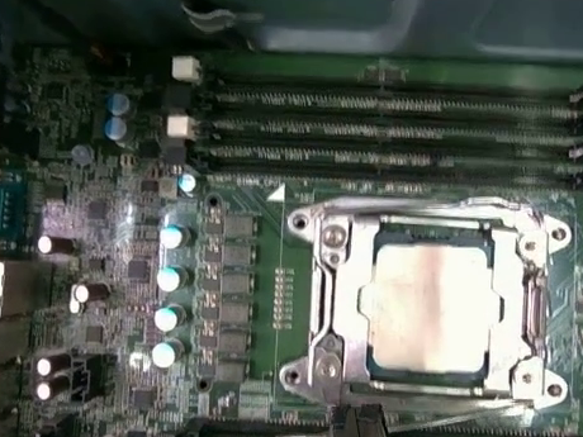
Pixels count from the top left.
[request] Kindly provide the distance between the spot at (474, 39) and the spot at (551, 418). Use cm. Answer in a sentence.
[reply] It's about 13.9 centimeters.
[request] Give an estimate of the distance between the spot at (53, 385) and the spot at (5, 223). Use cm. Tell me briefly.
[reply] Estimated: 6.1 centimeters.
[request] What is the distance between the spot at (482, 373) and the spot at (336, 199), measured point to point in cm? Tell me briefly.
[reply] Estimated: 8.1 centimeters.
